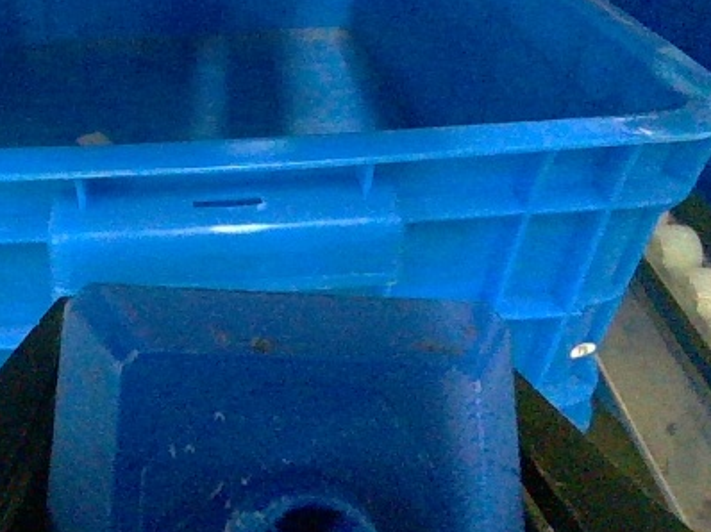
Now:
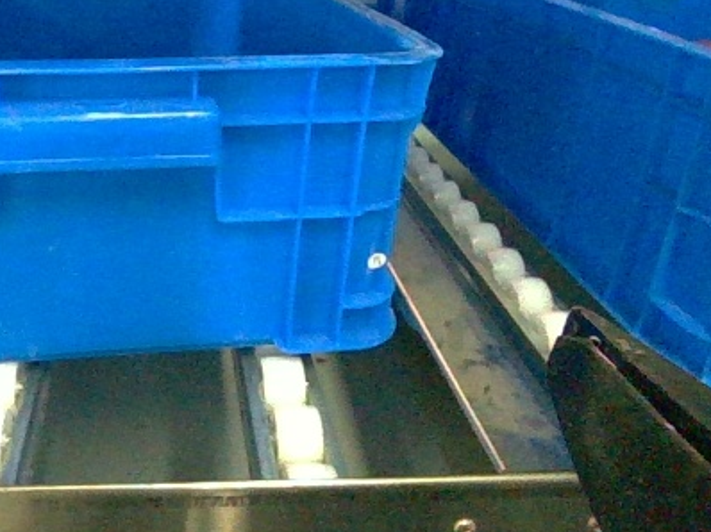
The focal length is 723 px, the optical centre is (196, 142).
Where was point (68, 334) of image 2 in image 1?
hidden
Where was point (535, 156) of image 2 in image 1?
out of view
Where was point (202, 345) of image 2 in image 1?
hidden
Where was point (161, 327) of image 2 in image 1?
hidden
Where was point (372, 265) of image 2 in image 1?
[575, 355]
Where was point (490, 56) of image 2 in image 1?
[701, 2]
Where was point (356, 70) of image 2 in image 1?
[608, 150]
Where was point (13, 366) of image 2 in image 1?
hidden
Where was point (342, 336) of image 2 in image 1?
hidden
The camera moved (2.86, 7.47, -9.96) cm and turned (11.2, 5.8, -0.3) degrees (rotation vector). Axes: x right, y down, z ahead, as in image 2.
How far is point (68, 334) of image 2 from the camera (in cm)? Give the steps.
Same point in image 1: hidden, so can't triangulate
Estimated depth: about 35.9 cm
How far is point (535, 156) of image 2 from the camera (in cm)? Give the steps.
Same point in image 1: out of view, so can't triangulate
Estimated depth: about 50.7 cm
